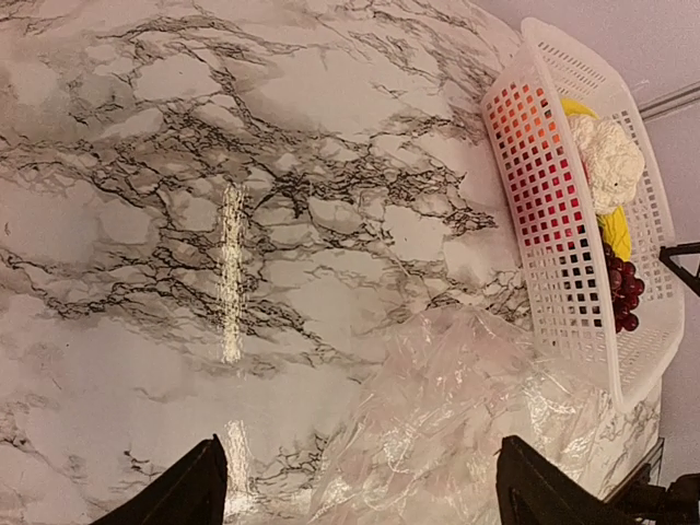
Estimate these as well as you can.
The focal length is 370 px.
Operator: Along the viewing direction, how far away is the surface at column 531, row 338?
Robot: 33.1 cm
Operator: Along the viewing direction, how far away is the surface at column 236, row 415?
Robot: 19.7 cm
Operator: Would you say the surface at column 534, row 113 is behind the surface at column 256, row 371, depth-wise, from the camera's view?
Robot: yes
Operator: How far does the surface at column 369, row 232 lie from the point of view of this shot?
Robot: 25.7 cm
Operator: Say the depth of the surface at column 268, row 72.
Robot: 23.6 cm
